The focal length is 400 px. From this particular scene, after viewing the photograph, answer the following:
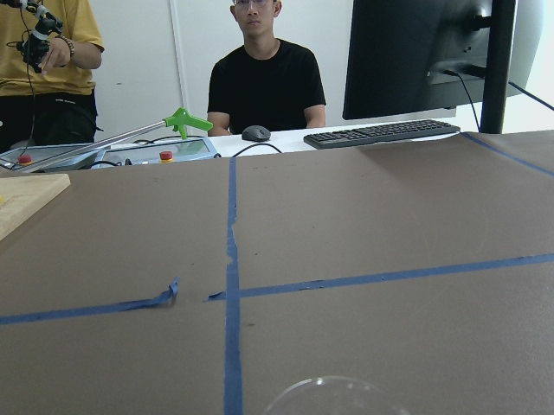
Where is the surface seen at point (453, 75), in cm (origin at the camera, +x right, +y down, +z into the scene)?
(34.5, -25.8, 78.8)

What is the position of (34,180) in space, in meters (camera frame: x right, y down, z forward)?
(-0.332, -0.035, 0.544)

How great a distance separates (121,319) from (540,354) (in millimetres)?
261

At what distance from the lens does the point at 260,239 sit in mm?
377

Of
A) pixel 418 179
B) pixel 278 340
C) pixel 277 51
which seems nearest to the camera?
pixel 278 340

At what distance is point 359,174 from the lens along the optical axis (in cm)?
54.7

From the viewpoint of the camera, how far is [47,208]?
0.488m

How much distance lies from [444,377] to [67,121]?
1587mm

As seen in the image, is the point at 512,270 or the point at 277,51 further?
the point at 277,51

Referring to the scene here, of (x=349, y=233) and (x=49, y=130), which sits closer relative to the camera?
(x=349, y=233)

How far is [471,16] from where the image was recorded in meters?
0.741

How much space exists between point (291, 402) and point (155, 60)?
2.459 metres

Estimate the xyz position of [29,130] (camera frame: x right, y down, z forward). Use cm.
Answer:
(-96.8, -29.4, 155.8)

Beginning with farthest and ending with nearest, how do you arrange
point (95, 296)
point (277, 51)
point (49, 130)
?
point (277, 51) > point (49, 130) > point (95, 296)

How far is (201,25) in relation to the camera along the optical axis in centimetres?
231.3

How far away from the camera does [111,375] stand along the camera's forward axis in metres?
0.228

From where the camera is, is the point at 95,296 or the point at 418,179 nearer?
the point at 95,296

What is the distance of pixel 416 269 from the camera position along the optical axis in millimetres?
315

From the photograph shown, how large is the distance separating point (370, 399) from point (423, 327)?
0.069m

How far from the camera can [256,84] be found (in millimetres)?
1628

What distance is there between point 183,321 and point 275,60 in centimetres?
150.2

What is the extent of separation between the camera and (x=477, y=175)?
51.6cm

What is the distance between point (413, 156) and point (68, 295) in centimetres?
49.4
